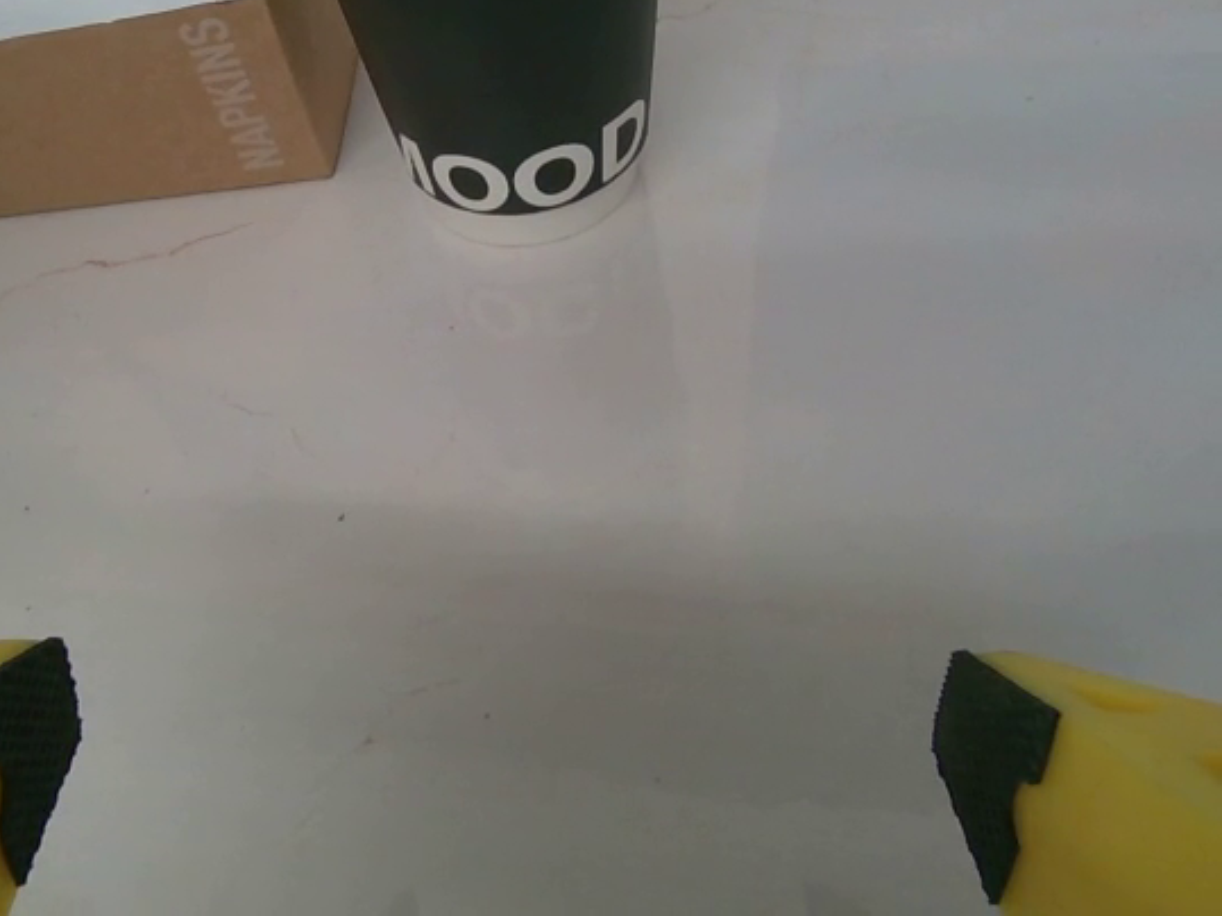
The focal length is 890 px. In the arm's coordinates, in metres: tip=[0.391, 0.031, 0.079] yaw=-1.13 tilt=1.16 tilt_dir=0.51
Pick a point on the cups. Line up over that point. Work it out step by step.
Cups: pixel (497, 32)
Spot straight below the gripper: (559, 834)
Error right in the image ≈ -0.002 m
Error up in the image ≈ 0.131 m
Image right, in the arm's axes = (cos(yaw), sin(yaw)) = (cos(-1.13), sin(-1.13)) = (0.427, -0.904)
Image up, in the arm's axes = (-sin(yaw), cos(yaw)) = (0.904, 0.427)
Move = error right × image right + error up × image up = -0.002 × (0.427, -0.904) + 0.131 × (0.904, 0.427) = (0.118, 0.058) m
Goal = tip + move = (0.391, 0.031) + (0.118, 0.058) = (0.509, 0.089) m
Distance to move = √(0.118² + 0.058²) = 0.131 m
Lined up before moving (within 0.02 m)? 0.131 ≥ 0.02, so no
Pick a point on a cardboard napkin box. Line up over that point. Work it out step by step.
Cardboard napkin box: pixel (44, 100)
Spot straight below the gripper: (559, 834)
Error right in the image ≈ -0.132 m
Error up in the image ≈ 0.176 m
Image right, in the arm's axes = (cos(yaw), sin(yaw)) = (cos(-1.13), sin(-1.13)) = (0.427, -0.904)
Image up, in the arm's axes = (-sin(yaw), cos(yaw)) = (0.904, 0.427)
Move = error right × image right + error up × image up = -0.132 × (0.427, -0.904) + 0.176 × (0.904, 0.427) = (0.103, 0.194) m
Goal = tip + move = (0.391, 0.031) + (0.103, 0.194) = (0.494, 0.225) m
Distance to move = √(0.103² + 0.194²) = 0.220 m
Lined up before moving (within 0.02 m)? 0.220 ≥ 0.02, so no
